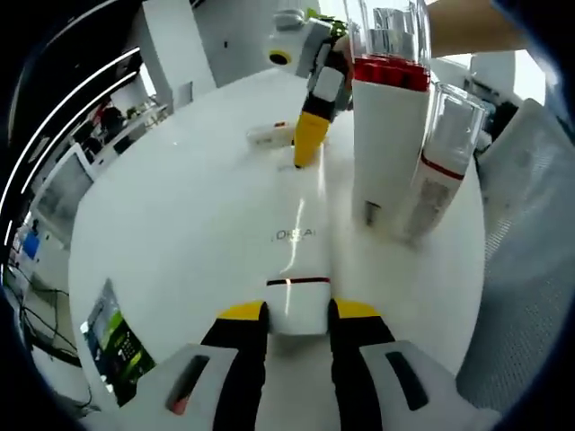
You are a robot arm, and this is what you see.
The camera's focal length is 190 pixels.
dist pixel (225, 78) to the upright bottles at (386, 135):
148 inches
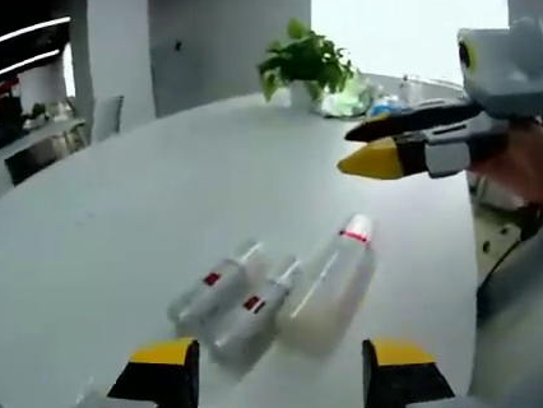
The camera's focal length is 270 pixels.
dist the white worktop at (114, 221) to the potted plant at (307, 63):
34 inches
